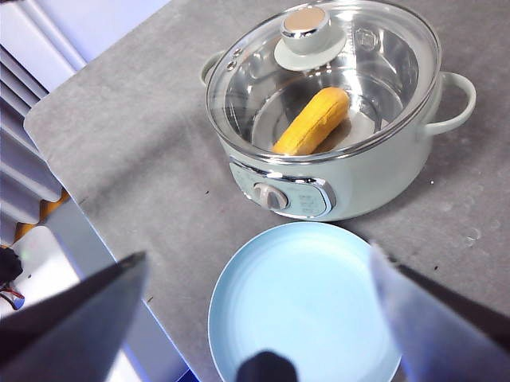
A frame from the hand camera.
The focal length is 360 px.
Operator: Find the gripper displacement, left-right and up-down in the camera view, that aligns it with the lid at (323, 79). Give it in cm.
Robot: 8.3 to the right, 3.6 up
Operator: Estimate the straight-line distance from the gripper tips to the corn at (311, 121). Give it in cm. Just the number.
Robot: 29.7
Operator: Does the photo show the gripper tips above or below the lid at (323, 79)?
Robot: below
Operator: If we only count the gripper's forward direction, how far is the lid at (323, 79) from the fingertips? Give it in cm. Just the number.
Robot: 37.8
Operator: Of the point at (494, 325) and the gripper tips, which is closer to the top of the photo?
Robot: the gripper tips
